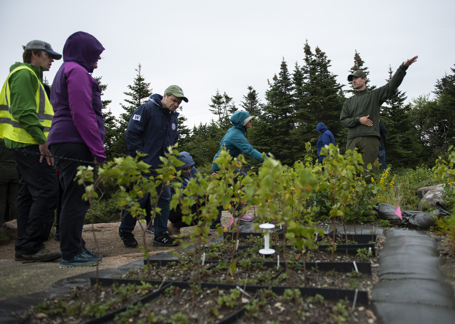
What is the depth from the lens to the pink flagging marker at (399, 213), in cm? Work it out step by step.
Edge pixels: (398, 206), (401, 220)
True size parallel to the image plane ≈ 15.9 cm
Apparent size = √((401 - 398)² + (220 - 206)²) = 14 px
Focal length ≈ 280 px
Depth = focal length · true size / apparent size = 280 · 15.9 / 14 = 318.0 cm
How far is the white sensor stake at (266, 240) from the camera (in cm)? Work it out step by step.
Edge pixels: (266, 223), (266, 254)
True size parallel to the image plane ≈ 25.1 cm
Apparent size = 254 - 223 = 31 px
Depth = focal length · true size / apparent size = 280 · 25.1 / 31 = 226.7 cm
